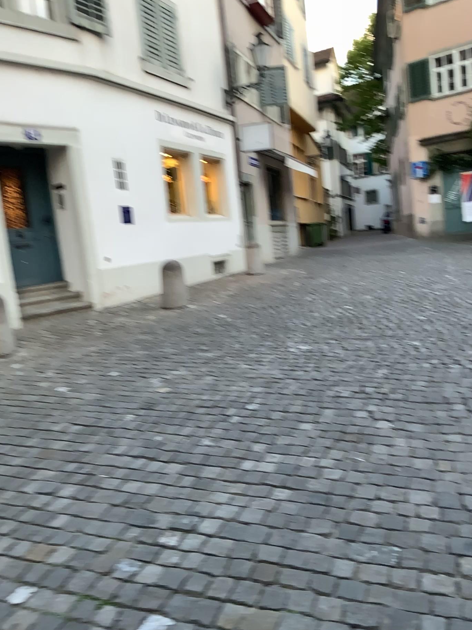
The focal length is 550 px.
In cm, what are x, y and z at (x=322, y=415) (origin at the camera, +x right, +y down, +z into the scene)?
(54, 62, 344)

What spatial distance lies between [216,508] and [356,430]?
1.07 meters

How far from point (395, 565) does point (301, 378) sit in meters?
2.20

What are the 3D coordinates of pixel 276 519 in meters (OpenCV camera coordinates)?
(0.17, 0.86, 2.34)

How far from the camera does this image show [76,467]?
9.70 feet

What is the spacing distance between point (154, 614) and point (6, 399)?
108 inches

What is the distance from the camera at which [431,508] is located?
2324 mm

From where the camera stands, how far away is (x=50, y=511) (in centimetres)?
254

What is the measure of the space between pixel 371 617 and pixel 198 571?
0.64m

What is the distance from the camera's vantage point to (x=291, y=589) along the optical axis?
1910 millimetres

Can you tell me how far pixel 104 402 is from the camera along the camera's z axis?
396cm

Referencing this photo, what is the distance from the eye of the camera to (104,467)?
293 cm

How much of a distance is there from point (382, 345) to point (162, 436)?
2.33 metres

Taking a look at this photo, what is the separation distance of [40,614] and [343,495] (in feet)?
4.29

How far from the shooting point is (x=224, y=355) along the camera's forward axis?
497cm

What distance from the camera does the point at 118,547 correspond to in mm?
2233

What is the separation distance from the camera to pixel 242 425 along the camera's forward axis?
3.38m

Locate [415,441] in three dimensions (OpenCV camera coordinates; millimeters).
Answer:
(967, 678, 2978)
